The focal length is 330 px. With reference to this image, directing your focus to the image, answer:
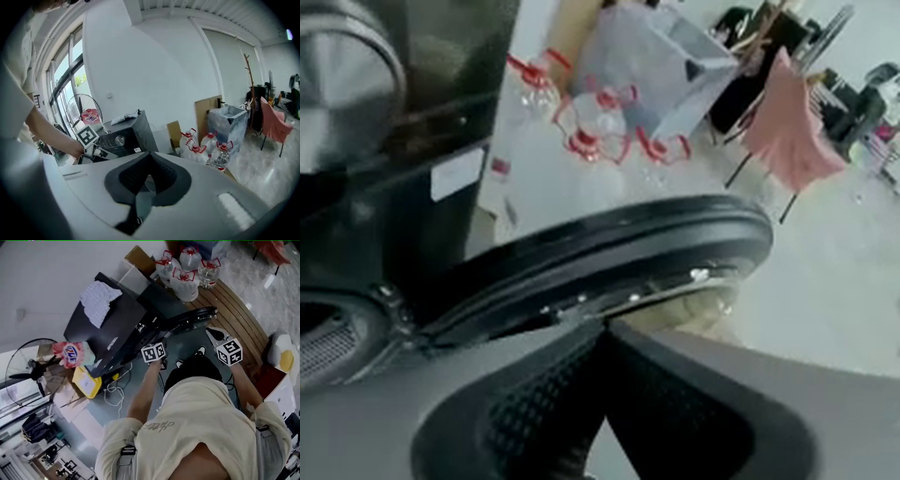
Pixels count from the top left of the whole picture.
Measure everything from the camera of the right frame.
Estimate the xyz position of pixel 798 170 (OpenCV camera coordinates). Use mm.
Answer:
(1262, -399, 1909)

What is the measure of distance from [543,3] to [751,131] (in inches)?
61.08

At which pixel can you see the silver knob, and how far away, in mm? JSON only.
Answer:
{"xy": [314, 81], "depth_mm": 81}

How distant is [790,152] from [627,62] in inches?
49.86

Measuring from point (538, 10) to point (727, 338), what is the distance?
1.512 metres

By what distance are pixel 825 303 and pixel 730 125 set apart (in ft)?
4.702

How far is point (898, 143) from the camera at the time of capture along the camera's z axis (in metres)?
3.673

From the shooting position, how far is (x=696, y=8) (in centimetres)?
199.8

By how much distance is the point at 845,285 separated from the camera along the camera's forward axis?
217.8 cm

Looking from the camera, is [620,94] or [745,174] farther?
[745,174]

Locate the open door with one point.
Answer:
[596, 265]

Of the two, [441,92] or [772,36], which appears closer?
[441,92]

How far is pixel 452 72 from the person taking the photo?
13.8cm

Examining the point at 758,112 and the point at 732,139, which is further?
the point at 732,139

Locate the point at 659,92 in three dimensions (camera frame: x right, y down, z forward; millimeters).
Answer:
(220, -536, 1133)

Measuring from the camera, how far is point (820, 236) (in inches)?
93.71

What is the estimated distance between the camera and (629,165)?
1.030 m

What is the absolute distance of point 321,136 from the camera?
0.318ft

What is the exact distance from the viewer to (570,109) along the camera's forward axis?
2.361ft
